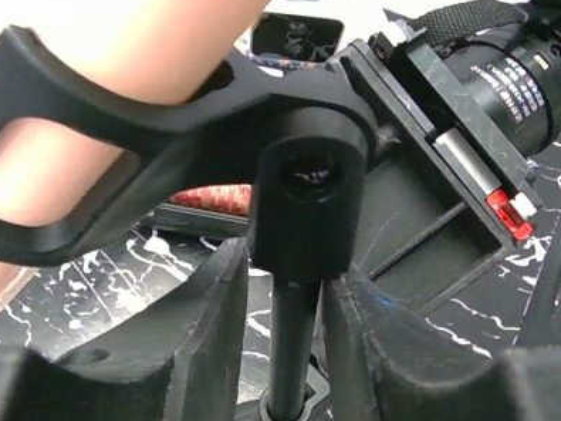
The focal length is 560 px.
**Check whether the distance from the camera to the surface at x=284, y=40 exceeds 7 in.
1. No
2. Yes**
2.

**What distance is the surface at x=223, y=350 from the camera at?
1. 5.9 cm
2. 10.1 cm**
2.

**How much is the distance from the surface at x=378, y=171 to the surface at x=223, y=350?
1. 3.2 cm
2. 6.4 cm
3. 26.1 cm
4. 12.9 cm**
4.

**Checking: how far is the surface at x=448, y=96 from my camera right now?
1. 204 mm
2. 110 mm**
1.

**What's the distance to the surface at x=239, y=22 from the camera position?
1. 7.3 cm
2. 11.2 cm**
1.

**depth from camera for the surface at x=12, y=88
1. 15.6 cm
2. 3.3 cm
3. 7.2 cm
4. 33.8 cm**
3.

